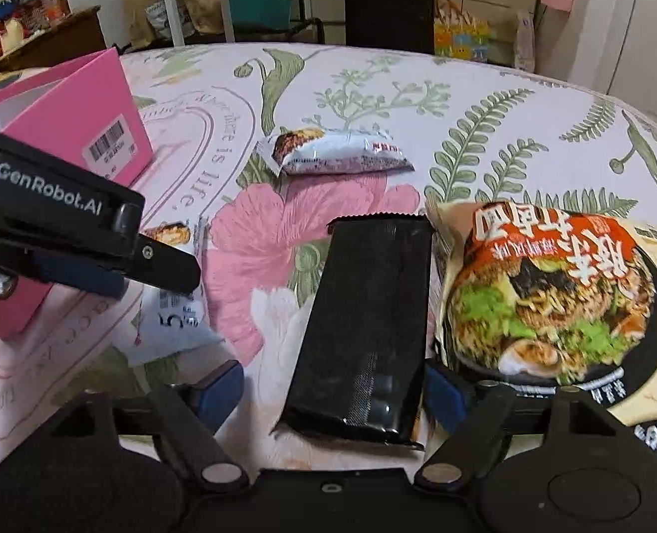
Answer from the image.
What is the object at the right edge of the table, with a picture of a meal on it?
A food package

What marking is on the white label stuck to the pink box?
The label has a black barcode on it.

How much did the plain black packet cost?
Can't tell from the photo

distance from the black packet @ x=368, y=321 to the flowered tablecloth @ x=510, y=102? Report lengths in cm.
31.3

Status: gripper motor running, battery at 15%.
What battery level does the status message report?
The battery is at 15%.

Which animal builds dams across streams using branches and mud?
Beavers build dams from branches and mud.

